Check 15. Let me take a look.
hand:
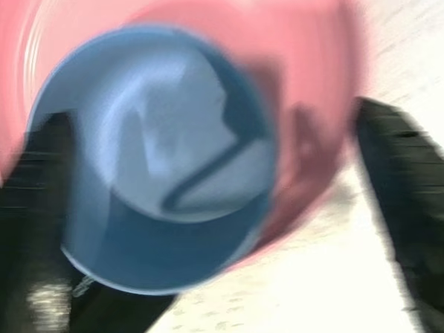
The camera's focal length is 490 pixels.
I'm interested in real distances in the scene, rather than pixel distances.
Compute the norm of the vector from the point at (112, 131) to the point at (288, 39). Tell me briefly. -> My estimate is 9.8 cm.
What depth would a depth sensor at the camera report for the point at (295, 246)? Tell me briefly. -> About 23.3 cm from the camera.
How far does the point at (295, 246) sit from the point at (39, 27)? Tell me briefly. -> Roughly 18.7 cm in a straight line.
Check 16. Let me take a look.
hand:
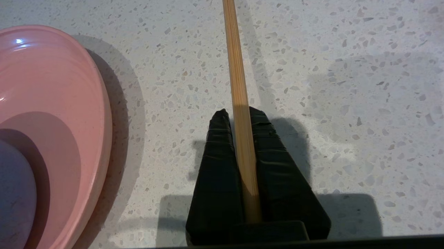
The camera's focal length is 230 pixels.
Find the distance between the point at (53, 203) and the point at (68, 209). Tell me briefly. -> 1.5 cm or so.
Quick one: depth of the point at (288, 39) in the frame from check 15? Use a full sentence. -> The camera is 22.9 cm from the point at (288, 39) in the frame from check 15.
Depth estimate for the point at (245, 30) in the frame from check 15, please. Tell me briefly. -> Roughly 23.5 cm.
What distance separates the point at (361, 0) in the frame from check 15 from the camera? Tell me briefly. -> 20.2 cm.
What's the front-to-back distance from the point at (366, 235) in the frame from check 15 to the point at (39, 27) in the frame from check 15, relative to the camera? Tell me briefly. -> Around 4.4 cm deeper.
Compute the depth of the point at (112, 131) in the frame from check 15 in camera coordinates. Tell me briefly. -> That's 24.6 cm.
